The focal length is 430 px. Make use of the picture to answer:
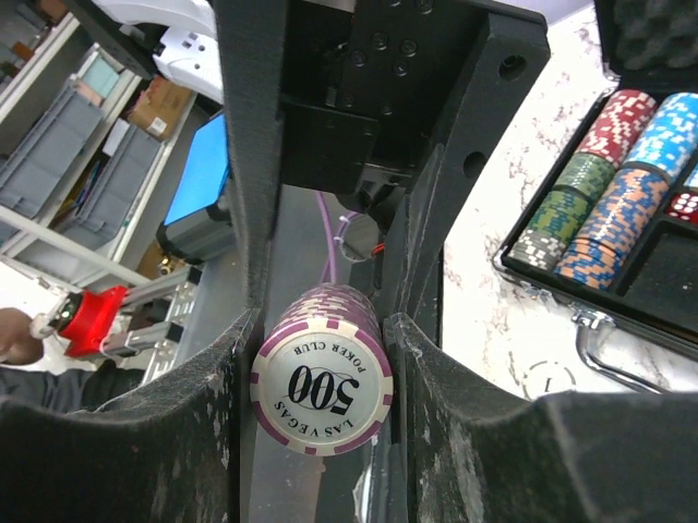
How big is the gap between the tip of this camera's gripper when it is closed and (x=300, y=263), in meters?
0.490

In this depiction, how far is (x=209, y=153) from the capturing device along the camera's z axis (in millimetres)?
798

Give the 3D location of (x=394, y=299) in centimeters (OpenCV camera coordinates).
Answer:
(1.6, 1.3, 16.0)

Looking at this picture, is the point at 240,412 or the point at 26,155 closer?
the point at 240,412

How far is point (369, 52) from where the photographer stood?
13.5 cm

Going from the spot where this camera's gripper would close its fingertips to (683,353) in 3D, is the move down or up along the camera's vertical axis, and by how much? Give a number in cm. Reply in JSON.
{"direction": "down", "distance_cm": 3.9}

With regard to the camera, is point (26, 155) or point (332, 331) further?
point (26, 155)

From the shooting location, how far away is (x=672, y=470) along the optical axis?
0.029 m

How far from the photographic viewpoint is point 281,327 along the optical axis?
0.381 ft

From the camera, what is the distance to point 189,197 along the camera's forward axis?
2.480 ft

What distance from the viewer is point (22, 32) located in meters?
2.011

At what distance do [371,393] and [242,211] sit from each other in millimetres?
73

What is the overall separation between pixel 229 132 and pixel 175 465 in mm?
99

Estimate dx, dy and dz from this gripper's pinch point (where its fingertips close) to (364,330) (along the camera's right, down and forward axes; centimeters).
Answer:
(0.9, -0.2, -3.3)

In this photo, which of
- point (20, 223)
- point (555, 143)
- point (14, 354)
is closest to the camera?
point (555, 143)

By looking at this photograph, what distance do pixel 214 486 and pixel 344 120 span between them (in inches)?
4.78

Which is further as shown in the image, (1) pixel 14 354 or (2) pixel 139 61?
(1) pixel 14 354

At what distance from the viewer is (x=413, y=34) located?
0.429 ft

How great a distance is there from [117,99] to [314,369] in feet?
7.928

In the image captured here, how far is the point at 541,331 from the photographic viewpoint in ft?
1.191

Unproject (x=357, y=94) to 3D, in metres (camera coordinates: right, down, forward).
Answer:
(0.002, -0.059, 0.147)

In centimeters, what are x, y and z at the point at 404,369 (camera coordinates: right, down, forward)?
(1.3, 2.7, 11.1)

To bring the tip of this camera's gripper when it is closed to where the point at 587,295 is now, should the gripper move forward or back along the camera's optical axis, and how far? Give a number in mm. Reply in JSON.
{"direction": "forward", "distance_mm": 166}

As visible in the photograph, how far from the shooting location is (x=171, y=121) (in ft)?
7.379

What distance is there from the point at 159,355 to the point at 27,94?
5.665ft

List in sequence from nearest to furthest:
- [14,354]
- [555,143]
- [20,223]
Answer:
1. [555,143]
2. [14,354]
3. [20,223]

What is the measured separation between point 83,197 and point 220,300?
1560 millimetres
